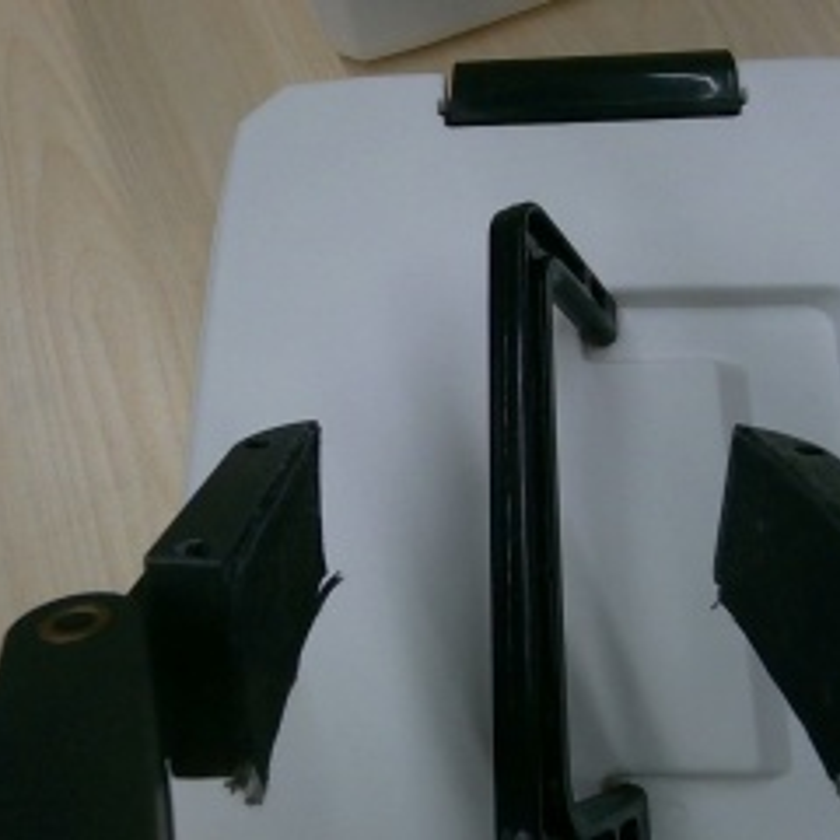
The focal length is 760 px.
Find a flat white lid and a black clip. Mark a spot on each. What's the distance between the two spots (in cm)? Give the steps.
Flat white lid: at (372, 260), depth ≈ 17.1 cm
Black clip: at (589, 85), depth ≈ 17.9 cm
Offset in the image plane ≈ 6.6 cm
Depth offset = 17.9 - 17.1 = 0.8 cm
Total distance = sqrt(offset in the image plane^2 + depth offset^2) = sqrt(6.6^2 + 0.8^2) = 6.6 cm
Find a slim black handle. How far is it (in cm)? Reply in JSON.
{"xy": [519, 526], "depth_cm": 10.8}
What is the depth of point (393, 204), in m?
0.175
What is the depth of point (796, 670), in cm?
8.4
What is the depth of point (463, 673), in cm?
14.4
